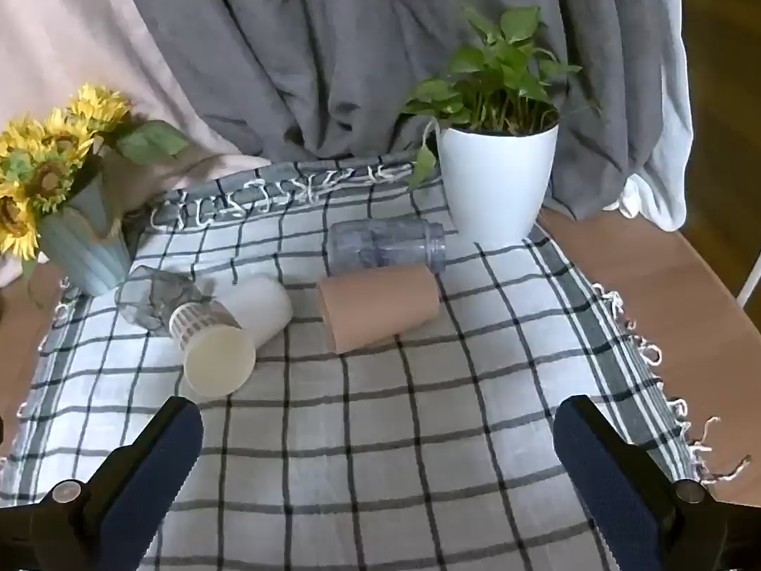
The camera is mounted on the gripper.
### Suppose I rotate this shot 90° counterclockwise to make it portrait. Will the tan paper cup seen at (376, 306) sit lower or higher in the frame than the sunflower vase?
higher

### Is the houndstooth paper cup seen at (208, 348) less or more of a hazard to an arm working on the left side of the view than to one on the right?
more

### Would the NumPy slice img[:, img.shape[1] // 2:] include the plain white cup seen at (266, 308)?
no

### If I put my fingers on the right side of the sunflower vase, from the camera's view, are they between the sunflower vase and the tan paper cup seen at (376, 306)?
yes

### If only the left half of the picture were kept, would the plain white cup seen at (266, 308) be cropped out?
no

